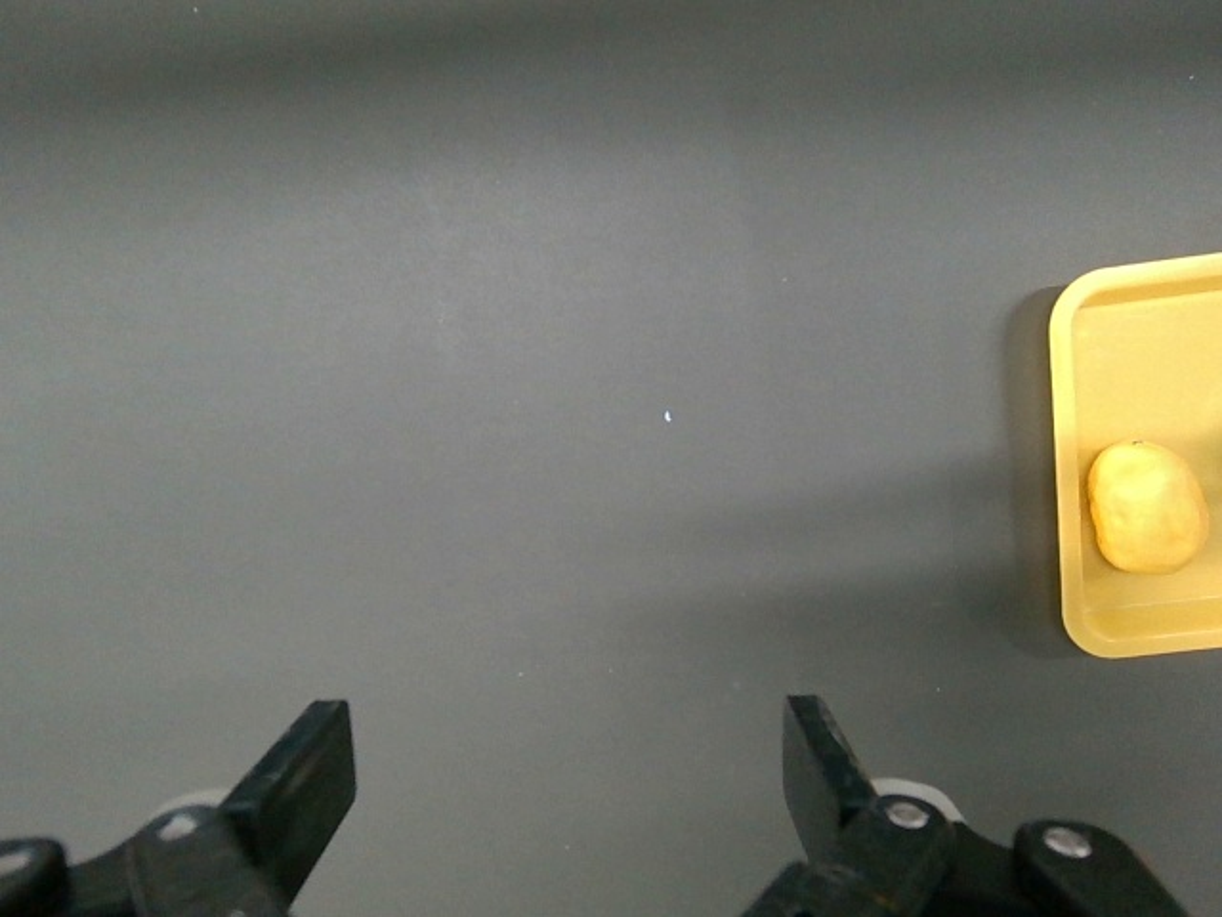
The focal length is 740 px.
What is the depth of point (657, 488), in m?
0.527
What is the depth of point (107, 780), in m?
0.574
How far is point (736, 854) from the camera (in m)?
0.565
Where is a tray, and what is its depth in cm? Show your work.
Pixel: (1135, 329)
Endpoints: (1136, 266), (1136, 654)
Size in pixels = 654 - 266 = 388 px
True size ≈ 26.3 cm
Depth = focal length · true size / size in pixels = 740 · 26.3 / 388 = 50.2 cm
